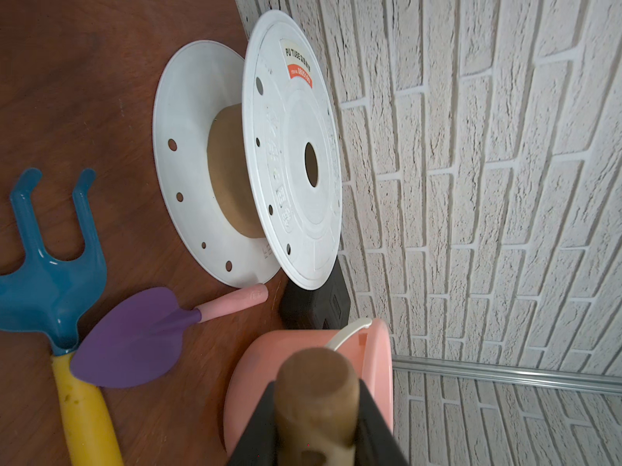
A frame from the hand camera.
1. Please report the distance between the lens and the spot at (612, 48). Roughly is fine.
approximately 329 mm
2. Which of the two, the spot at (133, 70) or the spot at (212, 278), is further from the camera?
the spot at (212, 278)
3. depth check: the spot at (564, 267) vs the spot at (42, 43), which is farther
the spot at (564, 267)
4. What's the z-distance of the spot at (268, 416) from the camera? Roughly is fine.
approximately 72 mm
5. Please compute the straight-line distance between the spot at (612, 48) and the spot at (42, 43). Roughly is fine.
approximately 585 mm
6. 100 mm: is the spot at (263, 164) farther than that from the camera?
yes
